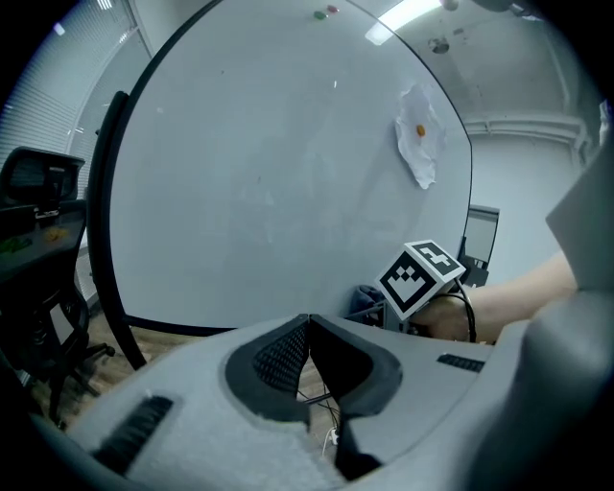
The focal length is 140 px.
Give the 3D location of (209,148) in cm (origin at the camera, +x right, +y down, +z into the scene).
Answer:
(-11.2, -11.2, 12.9)

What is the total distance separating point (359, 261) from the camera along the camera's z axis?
10.05 inches

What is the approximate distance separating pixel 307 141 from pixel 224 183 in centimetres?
12.0

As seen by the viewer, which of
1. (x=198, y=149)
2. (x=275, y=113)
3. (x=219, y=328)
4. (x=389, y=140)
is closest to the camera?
(x=198, y=149)

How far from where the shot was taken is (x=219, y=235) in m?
0.158

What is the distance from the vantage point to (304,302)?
23.0 cm

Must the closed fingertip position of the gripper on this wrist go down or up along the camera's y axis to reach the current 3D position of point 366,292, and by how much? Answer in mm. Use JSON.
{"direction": "down", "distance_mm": 33}

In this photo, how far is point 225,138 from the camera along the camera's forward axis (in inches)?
5.23

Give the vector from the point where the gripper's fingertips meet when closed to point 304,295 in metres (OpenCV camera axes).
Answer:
(-0.012, 0.028, 0.117)

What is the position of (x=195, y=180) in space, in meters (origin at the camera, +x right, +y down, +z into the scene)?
(-0.127, -0.074, 0.132)

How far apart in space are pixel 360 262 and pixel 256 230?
187 mm

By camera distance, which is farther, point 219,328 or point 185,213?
point 219,328

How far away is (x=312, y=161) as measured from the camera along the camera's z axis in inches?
7.04

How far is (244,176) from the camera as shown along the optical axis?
0.153 m

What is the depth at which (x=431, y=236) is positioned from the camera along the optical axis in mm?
359

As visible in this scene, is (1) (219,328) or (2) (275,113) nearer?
(2) (275,113)

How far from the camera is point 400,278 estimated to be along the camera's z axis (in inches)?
5.69

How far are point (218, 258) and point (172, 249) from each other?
0.059 m

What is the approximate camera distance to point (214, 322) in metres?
0.178

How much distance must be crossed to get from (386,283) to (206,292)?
9.06 inches

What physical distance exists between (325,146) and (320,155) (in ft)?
0.057

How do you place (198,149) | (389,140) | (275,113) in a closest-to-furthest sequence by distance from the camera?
1. (198,149)
2. (275,113)
3. (389,140)

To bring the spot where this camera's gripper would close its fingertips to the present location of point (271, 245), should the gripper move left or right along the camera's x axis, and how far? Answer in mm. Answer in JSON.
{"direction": "left", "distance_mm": 55}

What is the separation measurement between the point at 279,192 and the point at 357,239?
0.489 ft

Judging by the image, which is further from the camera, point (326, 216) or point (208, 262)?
point (326, 216)

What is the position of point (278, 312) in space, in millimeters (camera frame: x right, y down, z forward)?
(-45, 106, 216)

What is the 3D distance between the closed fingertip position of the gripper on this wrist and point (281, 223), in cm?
11.8
